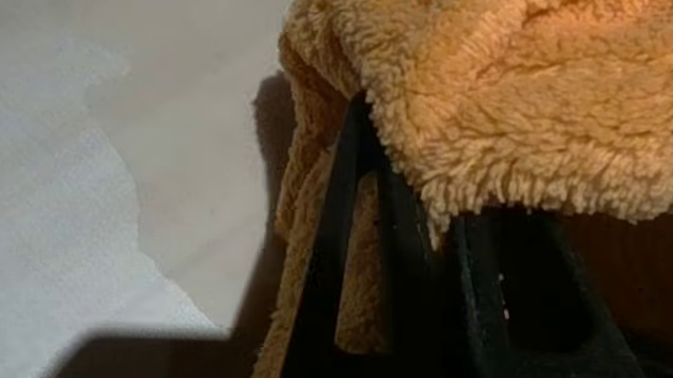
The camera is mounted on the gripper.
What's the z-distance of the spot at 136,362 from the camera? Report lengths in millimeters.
178 millimeters
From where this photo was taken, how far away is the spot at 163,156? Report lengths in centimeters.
19.0 centimeters
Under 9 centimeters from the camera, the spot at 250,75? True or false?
false
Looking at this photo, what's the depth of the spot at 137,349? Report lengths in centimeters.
17.9 centimeters
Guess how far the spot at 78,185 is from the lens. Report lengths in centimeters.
18.6 centimeters
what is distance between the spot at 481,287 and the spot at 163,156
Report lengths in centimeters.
11.8 centimeters
